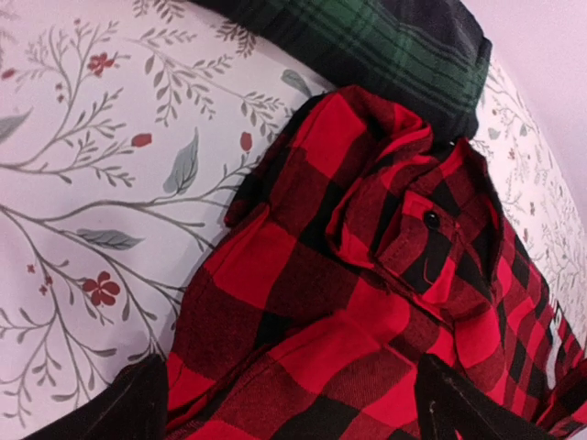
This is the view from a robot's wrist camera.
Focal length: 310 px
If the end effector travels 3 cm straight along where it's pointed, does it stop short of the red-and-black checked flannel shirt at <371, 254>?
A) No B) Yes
B)
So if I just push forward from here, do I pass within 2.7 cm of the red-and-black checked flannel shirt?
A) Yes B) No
B)
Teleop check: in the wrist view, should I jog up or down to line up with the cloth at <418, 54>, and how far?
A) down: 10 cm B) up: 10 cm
B)
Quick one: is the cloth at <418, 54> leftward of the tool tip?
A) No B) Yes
A)
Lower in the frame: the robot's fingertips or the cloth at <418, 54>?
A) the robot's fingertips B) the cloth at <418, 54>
A)
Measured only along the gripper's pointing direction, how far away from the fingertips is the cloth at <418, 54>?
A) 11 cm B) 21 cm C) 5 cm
A)
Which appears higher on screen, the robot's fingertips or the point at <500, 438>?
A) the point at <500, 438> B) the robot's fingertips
B)
